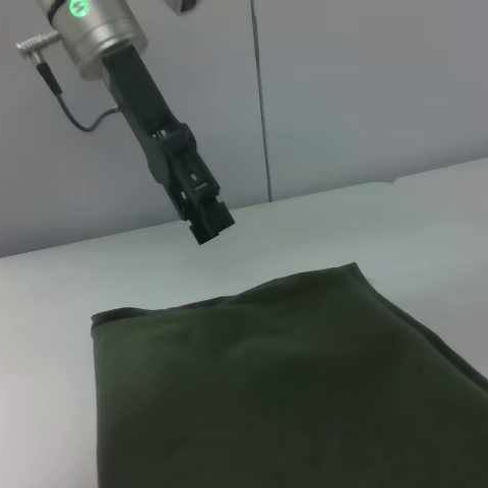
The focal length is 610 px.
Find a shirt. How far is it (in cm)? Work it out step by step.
Position in the image: (290, 386)
Endpoints: (96, 375), (482, 375)
Apparent span = 482 − 96 = 386 px
Real span ≈ 26.0 cm
Distance = focal length × real span / apparent span = 610 × 26.0 / 386 = 41.1 cm
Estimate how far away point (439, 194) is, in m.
0.756
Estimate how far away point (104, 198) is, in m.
0.778
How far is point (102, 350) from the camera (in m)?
0.476
